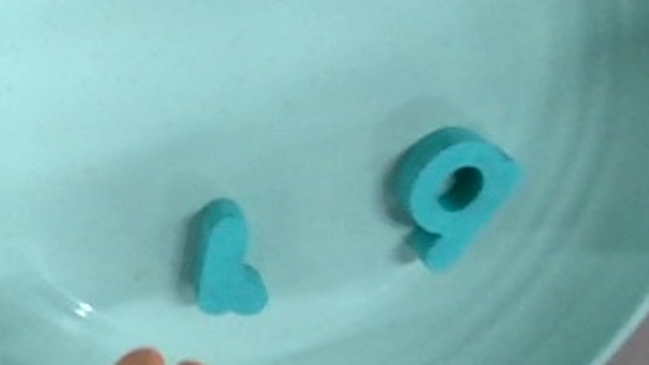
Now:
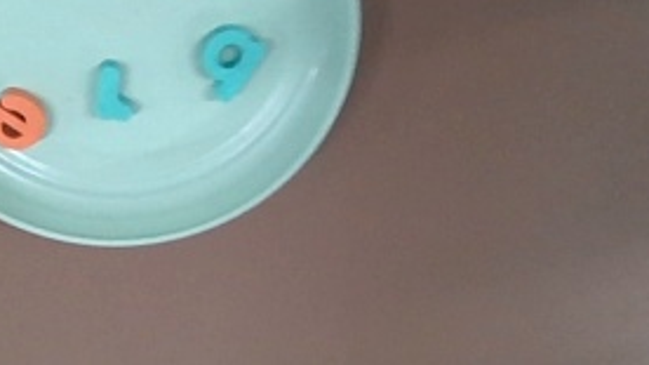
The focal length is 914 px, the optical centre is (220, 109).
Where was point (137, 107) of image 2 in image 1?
[270, 285]
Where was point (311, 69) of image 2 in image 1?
[602, 205]
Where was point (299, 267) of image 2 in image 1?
out of view
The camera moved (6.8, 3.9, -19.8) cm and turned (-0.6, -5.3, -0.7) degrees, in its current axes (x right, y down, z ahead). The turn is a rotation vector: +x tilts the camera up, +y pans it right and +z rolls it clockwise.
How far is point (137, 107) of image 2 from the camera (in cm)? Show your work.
Same point in image 1: (270, 285)
Lens distortion: small
Corrected for the turn = (270, 285) rotated by (0.6, 5.3, 0.7) degrees = (353, 278)
Parallax in x = 353 - 137 = 216 px
Pixels from centre = 353 - 220 = 133 px
Depth = (focal length × move right - pixels from centre × move ahead) / parallax = (914 × 6.8 - 133 × (-19.8)) / 216 = (6215.2 - (-2633.4)) / 216 = 8848.6 / 216 = 41.0 cm
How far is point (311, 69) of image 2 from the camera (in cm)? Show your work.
Same point in image 1: (602, 205)
Lens distortion: small
Corrected for the turn = (602, 205) rotated by (0.6, 5.3, 0.7) degrees = (704, 205)
Parallax in x = 704 - 311 = 393 px
Pixels from centre = 704 - 220 = 484 px
Depth = (focal length × move right - pixels from centre × move ahead) / parallax = (914 × 6.8 - 484 × (-19.8)) / 393 = (6215.2 - (-9583.2)) / 393 = 15798.4 / 393 = 40.2 cm
